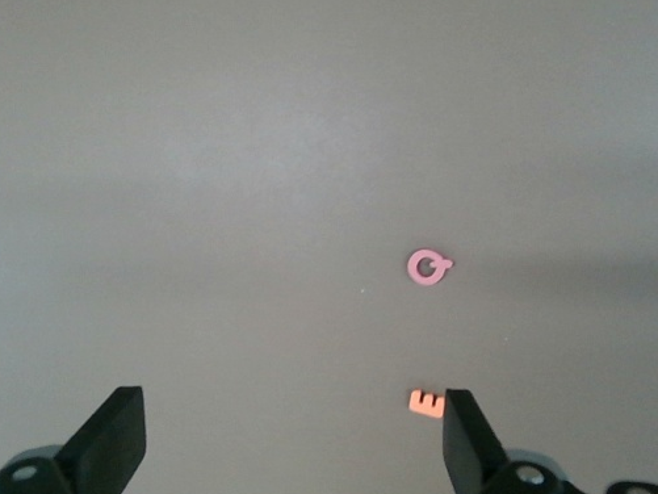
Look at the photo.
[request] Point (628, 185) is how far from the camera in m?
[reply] 0.419 meters
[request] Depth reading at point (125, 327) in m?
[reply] 0.568 meters
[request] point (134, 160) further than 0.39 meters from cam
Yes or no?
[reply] yes
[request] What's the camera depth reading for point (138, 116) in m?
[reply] 0.522 meters
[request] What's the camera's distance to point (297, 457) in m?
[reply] 0.540 meters
